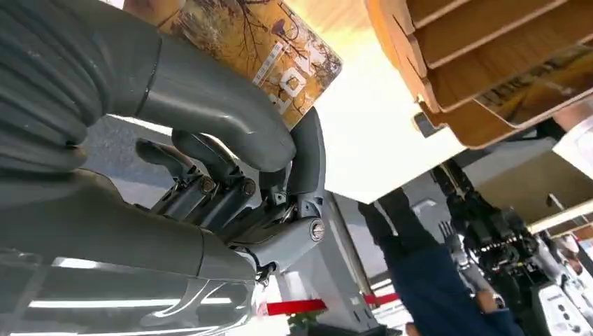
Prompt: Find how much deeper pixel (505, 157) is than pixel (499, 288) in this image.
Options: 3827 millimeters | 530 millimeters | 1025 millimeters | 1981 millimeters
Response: 1025 millimeters

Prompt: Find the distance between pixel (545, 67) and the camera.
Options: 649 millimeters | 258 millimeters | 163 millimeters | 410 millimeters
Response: 163 millimeters

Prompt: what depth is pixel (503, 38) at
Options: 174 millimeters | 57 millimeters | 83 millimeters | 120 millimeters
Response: 174 millimeters

